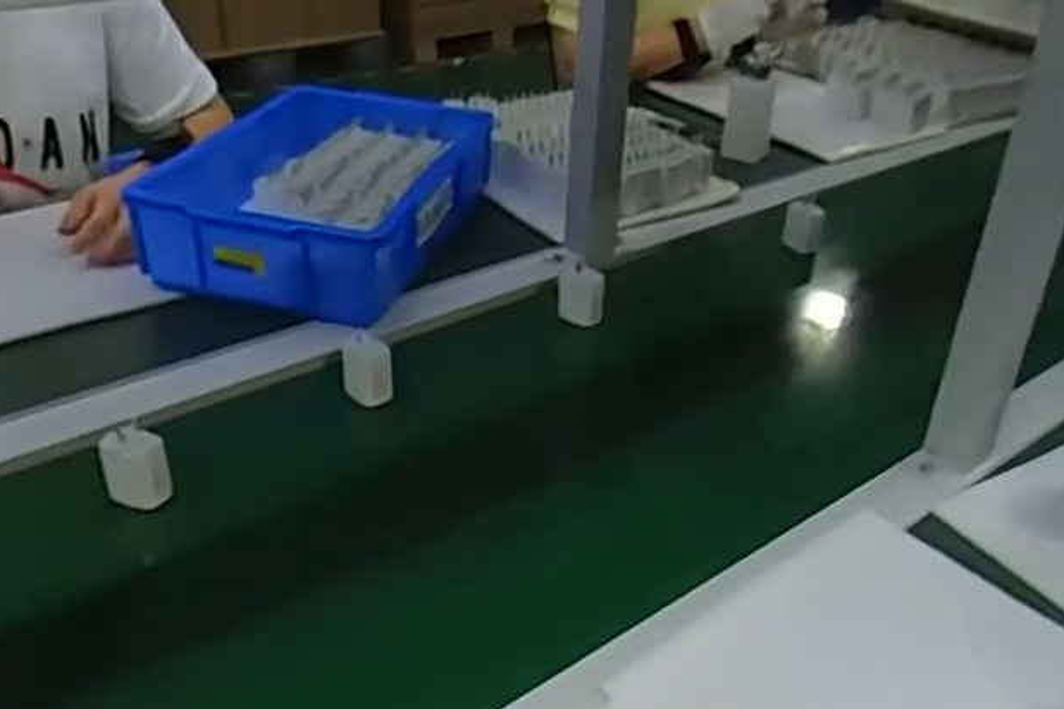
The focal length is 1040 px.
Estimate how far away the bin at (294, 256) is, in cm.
109.3
